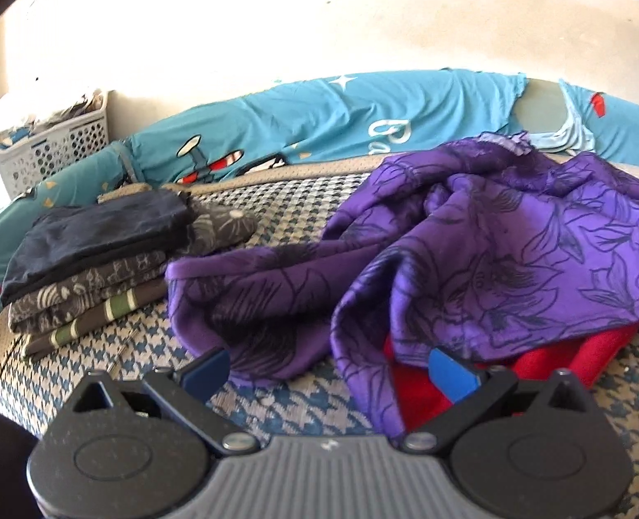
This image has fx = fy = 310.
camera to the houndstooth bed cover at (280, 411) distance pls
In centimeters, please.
17.0

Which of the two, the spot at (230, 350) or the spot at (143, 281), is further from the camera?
spot at (143, 281)

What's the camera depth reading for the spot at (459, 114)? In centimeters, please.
45.7

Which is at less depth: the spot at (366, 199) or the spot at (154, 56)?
spot at (366, 199)

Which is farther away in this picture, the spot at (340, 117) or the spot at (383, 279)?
spot at (340, 117)

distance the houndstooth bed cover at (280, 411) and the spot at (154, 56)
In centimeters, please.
80.3

